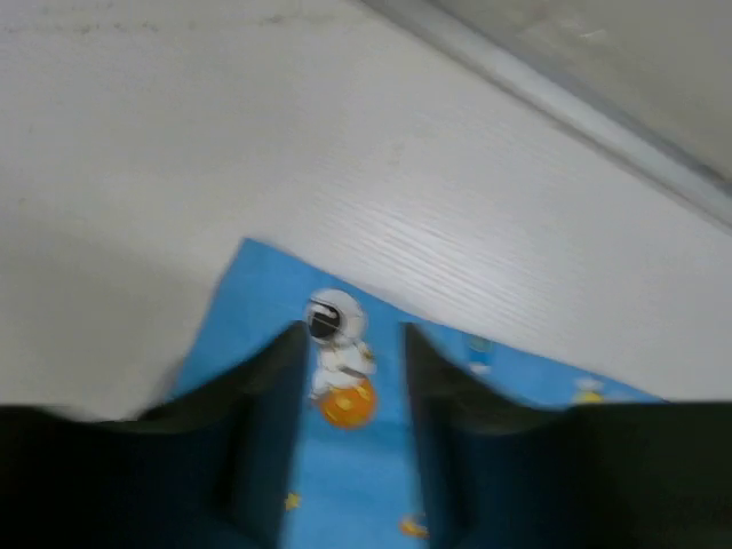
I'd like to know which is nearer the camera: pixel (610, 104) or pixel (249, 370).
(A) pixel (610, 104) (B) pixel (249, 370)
(B)

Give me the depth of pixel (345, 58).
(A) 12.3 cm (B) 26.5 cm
(B)

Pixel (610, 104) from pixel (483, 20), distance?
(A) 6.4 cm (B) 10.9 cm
(B)

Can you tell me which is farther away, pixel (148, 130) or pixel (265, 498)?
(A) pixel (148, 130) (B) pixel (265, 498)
(A)

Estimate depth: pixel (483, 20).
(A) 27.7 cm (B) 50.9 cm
(A)

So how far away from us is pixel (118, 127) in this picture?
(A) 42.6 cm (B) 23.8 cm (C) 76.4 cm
(B)

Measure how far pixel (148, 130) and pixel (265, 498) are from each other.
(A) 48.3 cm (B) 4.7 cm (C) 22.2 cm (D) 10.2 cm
(C)

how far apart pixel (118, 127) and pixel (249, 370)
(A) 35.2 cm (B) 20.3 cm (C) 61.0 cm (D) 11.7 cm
(B)

